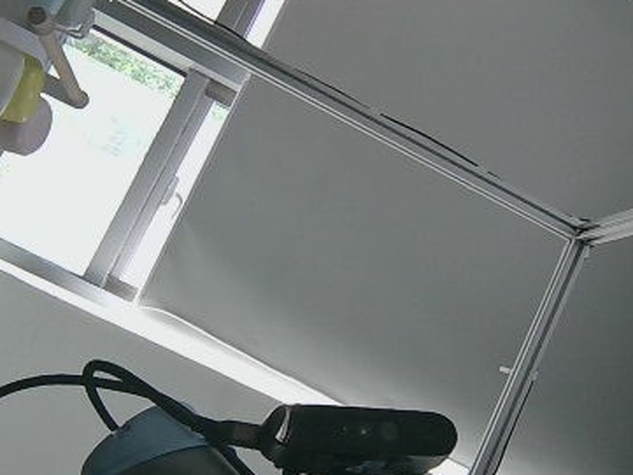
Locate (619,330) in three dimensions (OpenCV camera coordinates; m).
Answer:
(1.014, 0.310, 2.692)

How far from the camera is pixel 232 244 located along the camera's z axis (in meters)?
2.515

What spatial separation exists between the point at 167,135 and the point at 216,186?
0.301m

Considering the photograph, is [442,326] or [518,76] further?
[518,76]

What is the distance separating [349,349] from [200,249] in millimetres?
553

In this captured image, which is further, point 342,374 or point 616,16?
point 616,16

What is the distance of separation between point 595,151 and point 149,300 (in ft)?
5.084

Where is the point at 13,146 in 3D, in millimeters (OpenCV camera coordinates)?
(-277, -83, 761)

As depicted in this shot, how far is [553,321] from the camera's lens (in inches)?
53.88

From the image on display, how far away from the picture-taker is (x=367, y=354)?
252.9cm

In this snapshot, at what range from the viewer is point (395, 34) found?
271.3 centimetres

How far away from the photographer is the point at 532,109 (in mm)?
2746

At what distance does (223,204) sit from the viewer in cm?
252.9

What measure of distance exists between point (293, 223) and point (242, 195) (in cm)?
17.8

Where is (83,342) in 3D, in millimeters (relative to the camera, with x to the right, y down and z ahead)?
(-675, 306, 2360)

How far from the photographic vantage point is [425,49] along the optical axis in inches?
107.05

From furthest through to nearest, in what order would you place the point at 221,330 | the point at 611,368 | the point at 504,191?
the point at 611,368
the point at 221,330
the point at 504,191

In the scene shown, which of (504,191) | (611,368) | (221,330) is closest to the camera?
(504,191)

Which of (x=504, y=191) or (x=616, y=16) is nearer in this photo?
(x=504, y=191)

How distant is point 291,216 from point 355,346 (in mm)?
449

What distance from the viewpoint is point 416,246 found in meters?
2.583

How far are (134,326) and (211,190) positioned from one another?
0.480 meters

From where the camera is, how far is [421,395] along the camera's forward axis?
2543 millimetres
